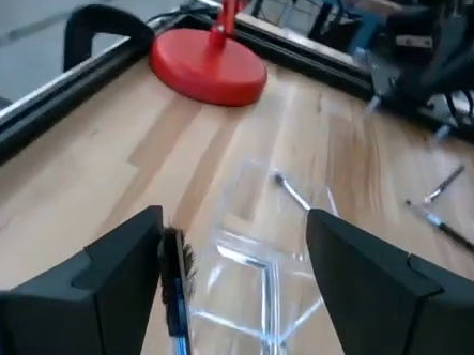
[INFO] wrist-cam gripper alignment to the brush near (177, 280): Left 0.019 m / down 0.006 m
